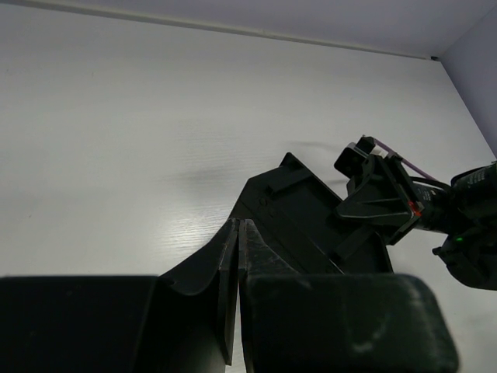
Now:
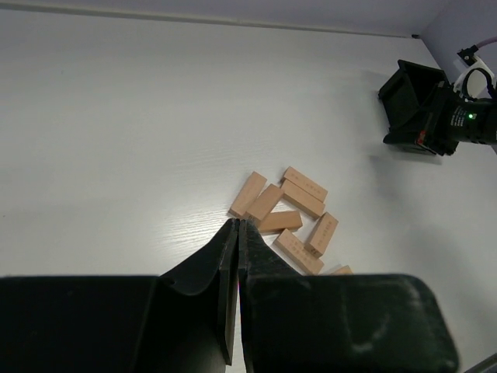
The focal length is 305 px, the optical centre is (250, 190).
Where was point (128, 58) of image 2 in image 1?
[156, 64]
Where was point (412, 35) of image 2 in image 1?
[431, 57]
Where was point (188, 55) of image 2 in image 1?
[214, 65]
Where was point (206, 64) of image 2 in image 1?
[232, 74]
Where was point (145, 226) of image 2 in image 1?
[166, 235]
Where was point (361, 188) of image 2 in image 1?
hidden
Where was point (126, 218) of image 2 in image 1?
[149, 226]
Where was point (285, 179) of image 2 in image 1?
hidden
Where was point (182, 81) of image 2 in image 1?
[207, 90]
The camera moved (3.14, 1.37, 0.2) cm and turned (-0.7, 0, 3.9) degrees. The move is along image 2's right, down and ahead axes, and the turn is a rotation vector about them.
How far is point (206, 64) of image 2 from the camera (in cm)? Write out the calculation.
In image 1: (232, 74)
Lens distortion: small
Without the rotation = (232, 74) rotated by (0.7, 0, -3.9) degrees = (224, 71)
Parallax in x = 224 − 206 = 18 px
Pixels from centre = 224 − 250 = -26 px
Depth = (focal length × move right − pixels from centre × move ahead) / parallax = (305 × 3.14 − (-26) × 0.2) / 18 = (957.7 − (-5.2)) / 18 = 962.9 / 18 = 53.5 cm
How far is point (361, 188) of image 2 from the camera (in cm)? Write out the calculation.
In image 1: hidden, so can't triangulate
Depth by eye ≈ 53.1 cm
